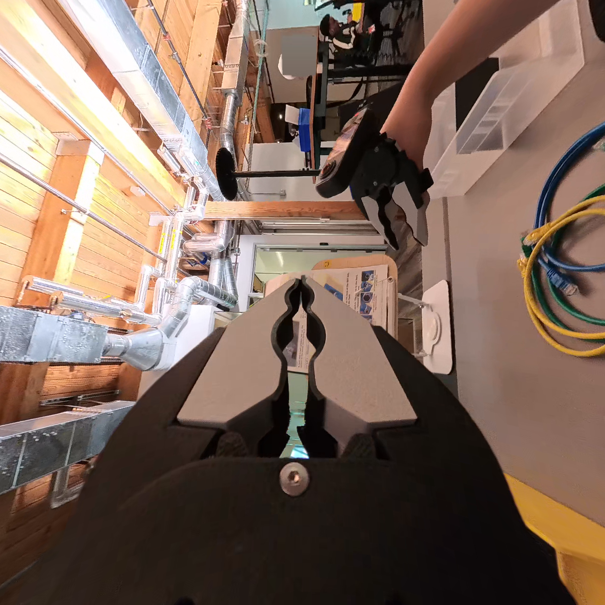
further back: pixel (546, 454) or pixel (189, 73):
Pixel (189, 73).
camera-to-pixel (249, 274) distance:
455 cm.
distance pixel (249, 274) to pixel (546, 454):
447 cm.
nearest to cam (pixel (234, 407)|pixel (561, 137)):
Pixel (234, 407).
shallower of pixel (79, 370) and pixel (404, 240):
Pixel (79, 370).
